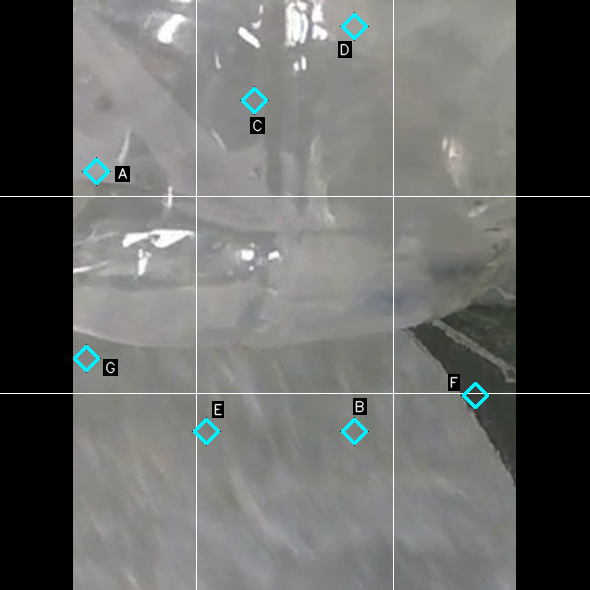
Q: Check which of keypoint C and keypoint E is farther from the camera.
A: keypoint E
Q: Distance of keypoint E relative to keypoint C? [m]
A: approximately 0.352 m
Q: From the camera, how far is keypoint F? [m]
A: approximately 0.105 m
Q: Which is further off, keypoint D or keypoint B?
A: keypoint B
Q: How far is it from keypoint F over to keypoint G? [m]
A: approximately 0.373 m
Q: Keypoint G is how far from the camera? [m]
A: approximately 0.456 m
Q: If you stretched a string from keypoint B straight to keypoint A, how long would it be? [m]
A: approximately 0.313 m
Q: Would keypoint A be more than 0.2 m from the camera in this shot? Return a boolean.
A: false
